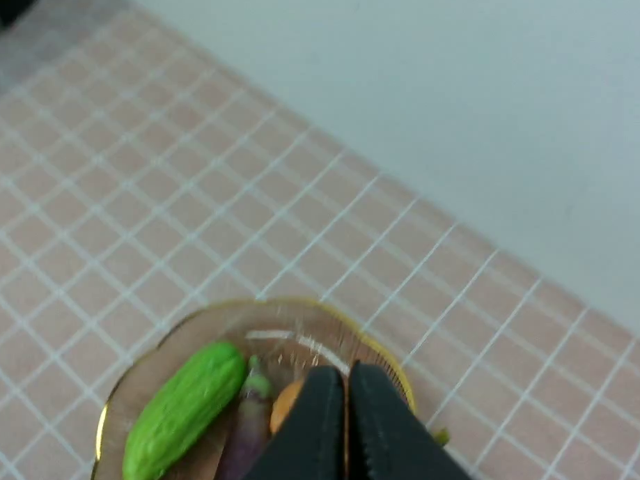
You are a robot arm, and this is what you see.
> Please report the distance between the lens and point <274, 321>.
54.8 centimeters from the camera.
> Please report the distance between the lens and point <10, 262>.
57.7 centimeters from the camera.
> Please report the distance between the lens and point <73, 164>.
64.2 centimeters from the camera.
> Please report the distance between the lens and point <630, 437>.
52.8 centimeters from the camera.
> Please report the distance between the lens and point <47, 84>.
70.2 centimeters from the camera.
> Please report the distance between the lens and point <311, 21>.
54.9 centimeters from the camera.
